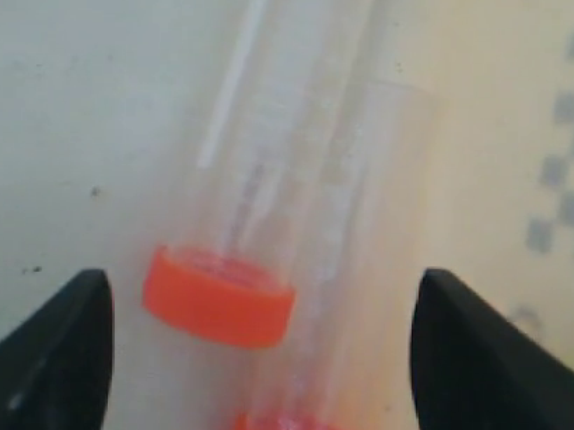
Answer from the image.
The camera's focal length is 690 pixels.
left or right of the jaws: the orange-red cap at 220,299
left

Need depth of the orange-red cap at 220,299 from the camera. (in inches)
~6 inches

